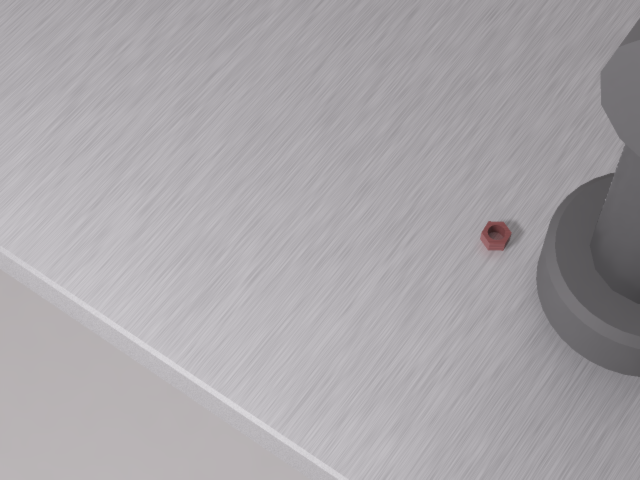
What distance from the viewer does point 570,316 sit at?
1.818 feet

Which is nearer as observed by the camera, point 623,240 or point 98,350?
point 623,240

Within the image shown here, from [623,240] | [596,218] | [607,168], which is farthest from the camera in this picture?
[607,168]

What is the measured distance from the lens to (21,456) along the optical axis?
1.31 metres

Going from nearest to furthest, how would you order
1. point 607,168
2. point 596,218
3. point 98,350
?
point 596,218 → point 607,168 → point 98,350

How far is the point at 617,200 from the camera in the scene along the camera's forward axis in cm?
51.4

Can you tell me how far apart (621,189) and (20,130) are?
31.3 cm

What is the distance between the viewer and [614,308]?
54.7 cm

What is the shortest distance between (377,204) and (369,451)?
0.13m

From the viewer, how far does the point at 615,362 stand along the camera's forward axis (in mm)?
558

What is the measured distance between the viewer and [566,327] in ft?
1.85

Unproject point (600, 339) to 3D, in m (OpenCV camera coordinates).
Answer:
(0.124, 0.044, 0.548)

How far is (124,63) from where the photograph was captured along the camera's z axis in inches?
26.19

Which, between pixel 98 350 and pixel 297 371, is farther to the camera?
pixel 98 350

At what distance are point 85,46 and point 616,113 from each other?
1.090 ft

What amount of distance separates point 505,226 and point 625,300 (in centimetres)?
7.8

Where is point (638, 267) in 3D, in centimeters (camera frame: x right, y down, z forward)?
(13.6, 1.2, 52.7)

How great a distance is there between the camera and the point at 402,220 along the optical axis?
0.61m

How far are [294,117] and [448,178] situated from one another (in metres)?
0.09

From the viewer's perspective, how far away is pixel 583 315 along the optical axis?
548 millimetres

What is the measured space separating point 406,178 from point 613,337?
14.0cm

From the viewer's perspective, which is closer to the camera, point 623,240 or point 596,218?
point 623,240

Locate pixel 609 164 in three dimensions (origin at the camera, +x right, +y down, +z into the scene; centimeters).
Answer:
(14.8, -3.9, 63.1)
